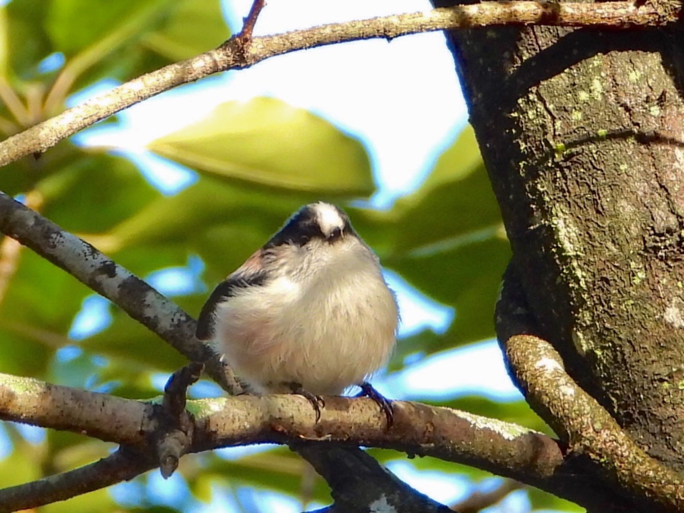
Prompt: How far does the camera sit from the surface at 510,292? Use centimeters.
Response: I'd estimate 40.0 centimeters.

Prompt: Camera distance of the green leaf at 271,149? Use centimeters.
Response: Around 43.2 centimeters.

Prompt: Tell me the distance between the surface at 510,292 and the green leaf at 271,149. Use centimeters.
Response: About 9.1 centimeters, straight-line.

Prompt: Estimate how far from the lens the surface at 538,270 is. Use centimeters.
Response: Around 38.6 centimeters.

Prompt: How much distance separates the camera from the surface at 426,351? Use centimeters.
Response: It's about 44.0 centimeters away.

